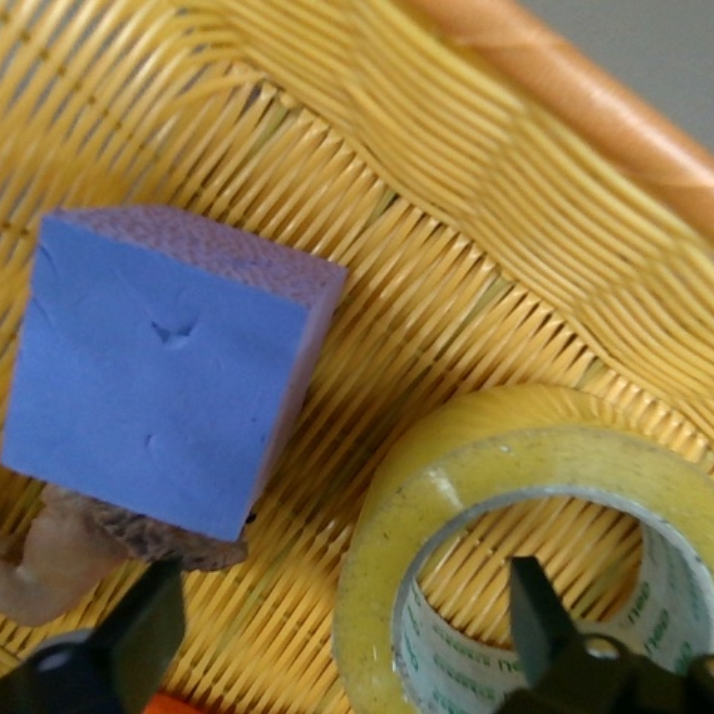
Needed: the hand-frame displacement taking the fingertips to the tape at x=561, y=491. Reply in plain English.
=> To get to the tape at x=561, y=491: 51 millimeters right, 33 millimeters up and 29 millimeters back.
